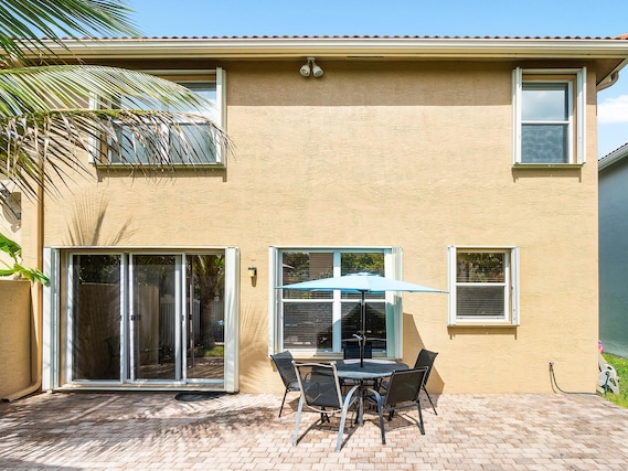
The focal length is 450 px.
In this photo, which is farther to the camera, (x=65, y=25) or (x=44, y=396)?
(x=44, y=396)

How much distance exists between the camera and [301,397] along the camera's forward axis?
6166mm

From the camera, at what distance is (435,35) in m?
8.10

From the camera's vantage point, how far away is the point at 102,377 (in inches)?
338

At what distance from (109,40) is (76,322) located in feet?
17.5

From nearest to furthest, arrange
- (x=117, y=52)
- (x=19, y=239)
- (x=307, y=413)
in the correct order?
(x=307, y=413) → (x=117, y=52) → (x=19, y=239)

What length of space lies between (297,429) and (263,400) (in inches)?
86.8

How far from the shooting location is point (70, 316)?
8623mm

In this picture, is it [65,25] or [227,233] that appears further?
[227,233]

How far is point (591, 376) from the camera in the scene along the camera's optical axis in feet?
27.1

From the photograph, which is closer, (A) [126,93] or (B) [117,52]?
(A) [126,93]

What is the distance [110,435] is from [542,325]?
7439 millimetres

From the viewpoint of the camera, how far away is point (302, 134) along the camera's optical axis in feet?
28.3

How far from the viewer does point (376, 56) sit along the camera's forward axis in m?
8.36

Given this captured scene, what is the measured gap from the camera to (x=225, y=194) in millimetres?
8558

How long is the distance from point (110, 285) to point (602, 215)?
14473 millimetres

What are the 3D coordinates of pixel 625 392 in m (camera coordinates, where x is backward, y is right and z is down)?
(-8.63, 6.05, 3.05)

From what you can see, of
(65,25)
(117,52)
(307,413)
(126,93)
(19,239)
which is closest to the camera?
(65,25)

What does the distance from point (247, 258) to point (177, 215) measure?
5.17 ft

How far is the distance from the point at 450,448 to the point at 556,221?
4.95 metres

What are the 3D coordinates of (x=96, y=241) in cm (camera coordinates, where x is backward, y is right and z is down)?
(-852, -412, 10)

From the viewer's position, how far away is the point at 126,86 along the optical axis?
4.57 metres

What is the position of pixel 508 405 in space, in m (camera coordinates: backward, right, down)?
(-7.49, 3.27, 2.86)
